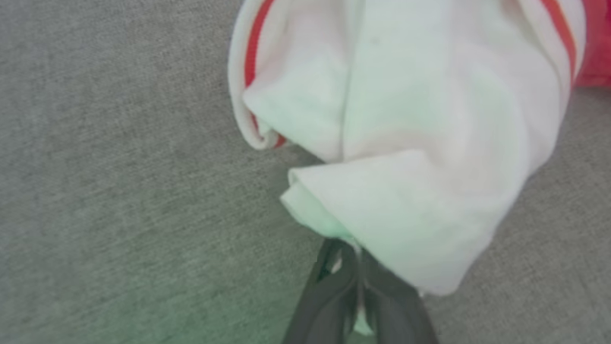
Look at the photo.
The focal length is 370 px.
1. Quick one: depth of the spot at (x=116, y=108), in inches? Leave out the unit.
5.4
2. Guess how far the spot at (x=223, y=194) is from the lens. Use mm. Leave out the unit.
127
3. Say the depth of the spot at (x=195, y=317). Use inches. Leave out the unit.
4.7
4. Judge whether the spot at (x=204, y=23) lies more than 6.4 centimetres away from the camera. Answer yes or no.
Yes.
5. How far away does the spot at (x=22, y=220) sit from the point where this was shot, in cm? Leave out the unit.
12.9
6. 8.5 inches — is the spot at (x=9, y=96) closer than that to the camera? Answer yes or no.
Yes.
